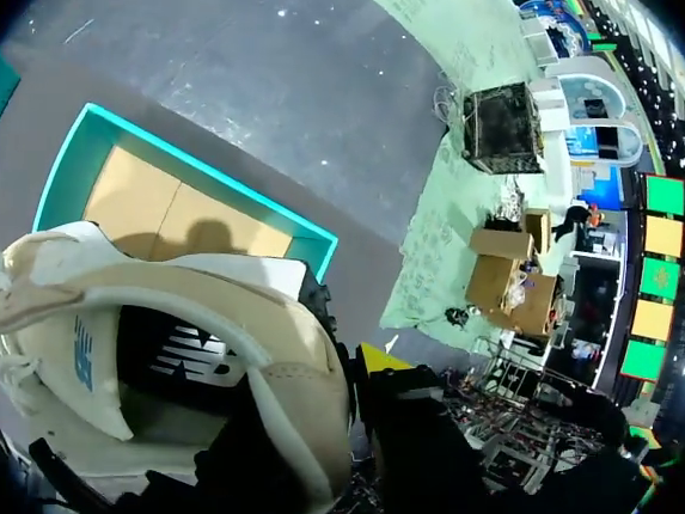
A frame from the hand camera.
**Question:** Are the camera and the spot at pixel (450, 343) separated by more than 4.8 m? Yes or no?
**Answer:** no

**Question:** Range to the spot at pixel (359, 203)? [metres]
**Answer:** 1.44 m

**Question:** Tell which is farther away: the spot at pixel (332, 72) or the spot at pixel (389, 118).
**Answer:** the spot at pixel (389, 118)

